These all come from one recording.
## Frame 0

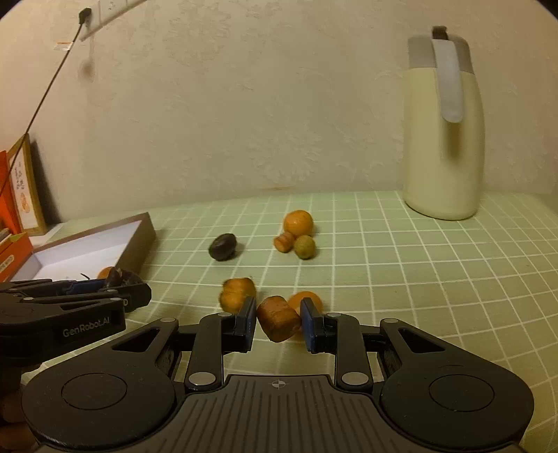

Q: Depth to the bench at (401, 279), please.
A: 9.5 in
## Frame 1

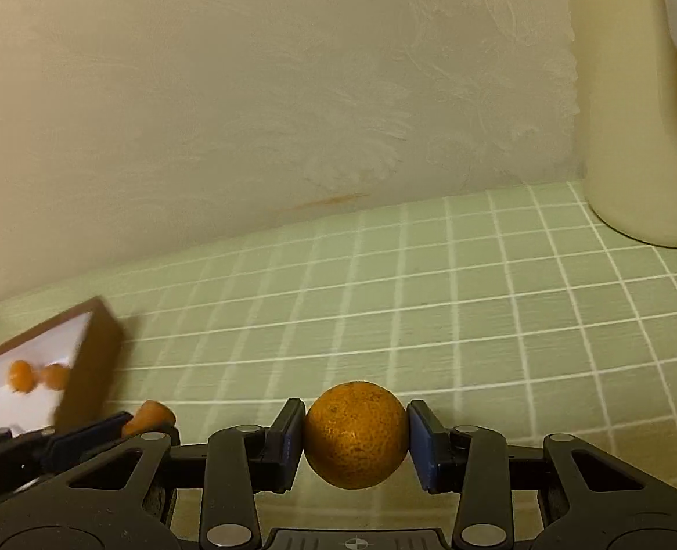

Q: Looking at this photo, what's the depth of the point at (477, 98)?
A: 13.3 in
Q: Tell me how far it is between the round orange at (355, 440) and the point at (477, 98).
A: 12.7 in
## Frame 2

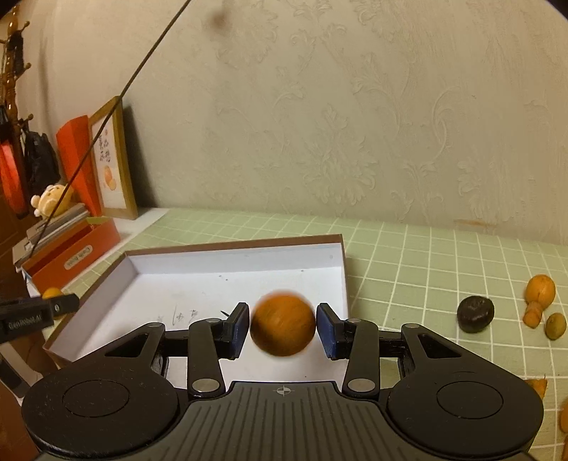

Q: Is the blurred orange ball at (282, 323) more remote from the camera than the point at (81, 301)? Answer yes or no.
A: no
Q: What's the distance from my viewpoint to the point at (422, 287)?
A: 10.3 in
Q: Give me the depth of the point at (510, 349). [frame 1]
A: 9.0 in
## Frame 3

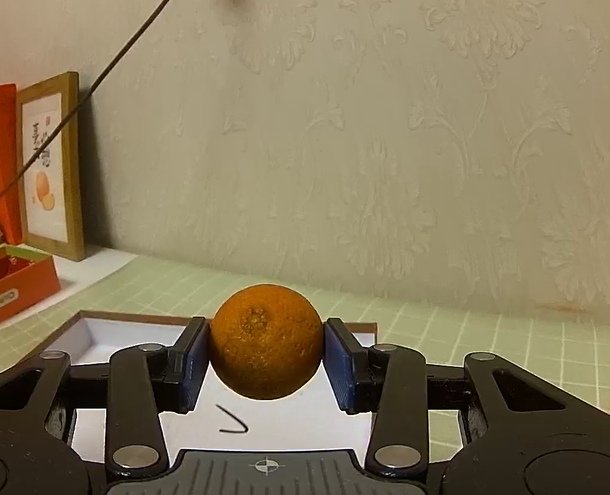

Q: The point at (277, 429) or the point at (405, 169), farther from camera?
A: the point at (405, 169)
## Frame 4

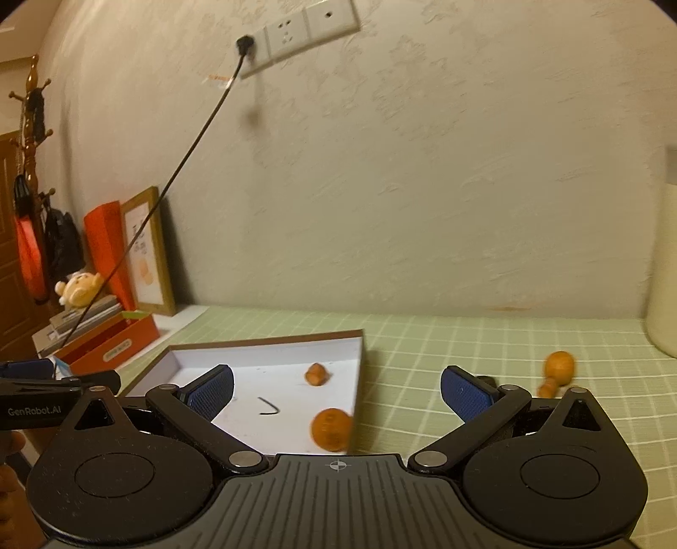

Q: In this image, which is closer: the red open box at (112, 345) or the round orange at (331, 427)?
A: the round orange
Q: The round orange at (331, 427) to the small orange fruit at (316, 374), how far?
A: 4.5 in
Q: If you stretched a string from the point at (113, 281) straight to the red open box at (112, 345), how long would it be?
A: 18.6 in
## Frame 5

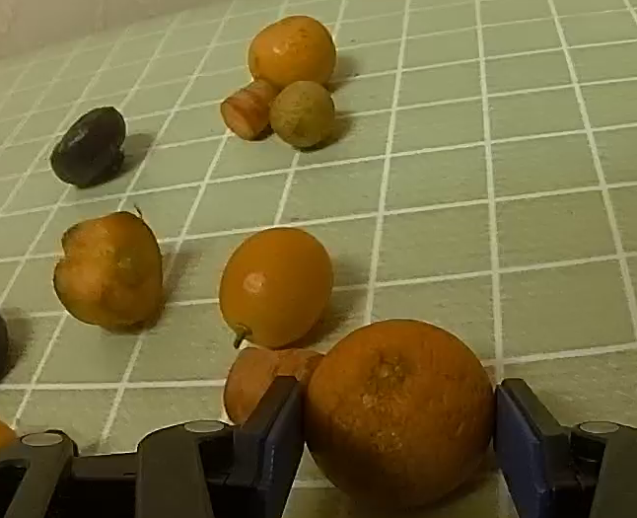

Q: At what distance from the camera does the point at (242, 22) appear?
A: 16.4 in
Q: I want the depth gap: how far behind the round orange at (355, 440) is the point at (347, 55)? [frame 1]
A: 8.7 in
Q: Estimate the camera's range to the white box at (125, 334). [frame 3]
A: 17.9 in
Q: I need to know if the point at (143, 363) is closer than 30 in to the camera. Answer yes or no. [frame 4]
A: yes
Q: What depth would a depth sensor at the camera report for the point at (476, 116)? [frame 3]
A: 17.1 in
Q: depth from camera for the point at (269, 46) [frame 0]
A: 13.9 in
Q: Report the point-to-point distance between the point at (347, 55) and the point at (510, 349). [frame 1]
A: 10.6 in
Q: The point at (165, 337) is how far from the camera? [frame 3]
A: 17.4 in
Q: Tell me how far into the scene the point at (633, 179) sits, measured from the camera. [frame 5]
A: 8.8 in
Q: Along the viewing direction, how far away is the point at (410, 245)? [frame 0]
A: 11.3 in
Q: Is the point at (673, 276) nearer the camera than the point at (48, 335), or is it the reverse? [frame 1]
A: the point at (673, 276)
